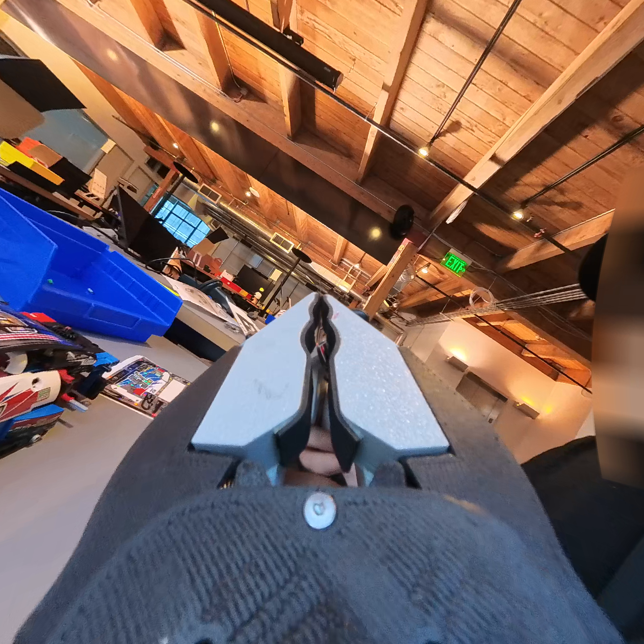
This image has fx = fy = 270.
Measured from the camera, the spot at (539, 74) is 80 in away.
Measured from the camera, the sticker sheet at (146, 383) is 15 in away.
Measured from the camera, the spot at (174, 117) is 167 in away.
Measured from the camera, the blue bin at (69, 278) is 22 in away.
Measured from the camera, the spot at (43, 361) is 8 in away.
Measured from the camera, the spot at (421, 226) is 161 in away.
